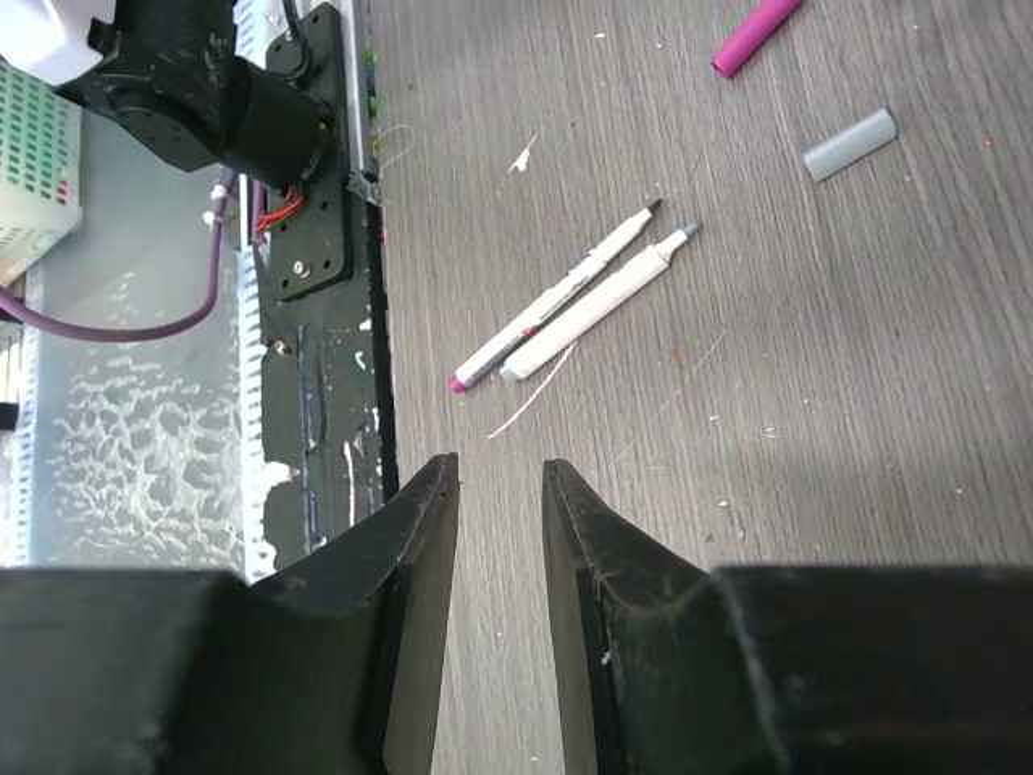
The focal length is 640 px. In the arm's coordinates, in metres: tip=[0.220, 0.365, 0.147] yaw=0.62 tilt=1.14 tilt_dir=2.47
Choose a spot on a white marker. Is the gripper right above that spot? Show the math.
White marker: pixel (651, 262)
Where the gripper would land: (671, 488)
Error right in the image ≈ -0.001 m
Error up in the image ≈ 0.095 m
Image right, in the arm's axes = (cos(yaw), sin(yaw)) = (cos(0.62), sin(0.62)) = (0.814, 0.581)
Image up, in the arm's axes = (-sin(yaw), cos(yaw)) = (-0.581, 0.814)
Move = error right × image right + error up × image up = -0.001 × (0.814, 0.581) + 0.095 × (-0.581, 0.814) = (-0.056, 0.077) m
Target = tip + move = (0.220, 0.365) + (-0.056, 0.077) = (0.164, 0.442) m
Distance to move = √((-0.056)² + 0.077²) = 0.095 m
Lined up (within 0.02 m)? 0.095 ≥ 0.02, so no
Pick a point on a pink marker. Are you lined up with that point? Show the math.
Pink marker: pixel (751, 31)
Where the gripper would land: (671, 488)
Error right in the image ≈ 0.048 m
Error up in the image ≈ 0.183 m
Image right, in the arm's axes = (cos(yaw), sin(yaw)) = (cos(0.62), sin(0.62)) = (0.814, 0.581)
Image up, in the arm's axes = (-sin(yaw), cos(yaw)) = (-0.581, 0.814)
Move = error right × image right + error up × image up = 0.048 × (0.814, 0.581) + 0.183 × (-0.581, 0.814) = (-0.067, 0.177) m
Target = tip + move = (0.220, 0.365) + (-0.067, 0.177) = (0.153, 0.542) m
Distance to move = √((-0.067)² + 0.177²) = 0.189 m
Lined up (within 0.02 m)? 0.189 ≥ 0.02, so no
